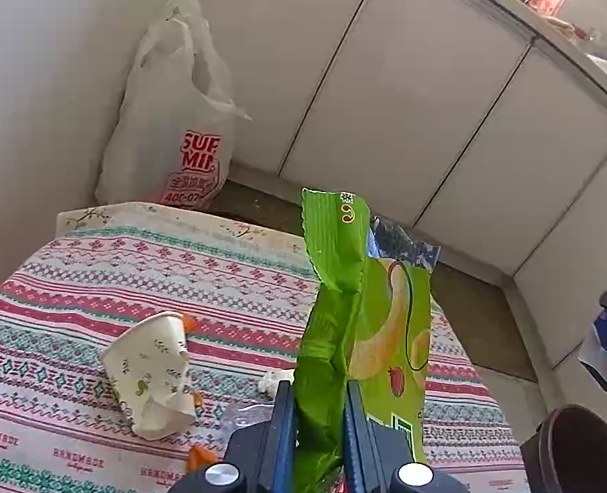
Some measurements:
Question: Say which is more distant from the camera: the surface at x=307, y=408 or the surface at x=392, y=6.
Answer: The surface at x=392, y=6 is further away.

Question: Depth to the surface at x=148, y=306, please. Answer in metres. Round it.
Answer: Depth: 0.39m.

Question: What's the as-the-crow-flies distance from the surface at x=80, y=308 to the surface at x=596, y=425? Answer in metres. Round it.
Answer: Looks like 0.73m.

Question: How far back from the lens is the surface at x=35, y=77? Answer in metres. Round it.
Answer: The camera is 0.44m from the surface at x=35, y=77.

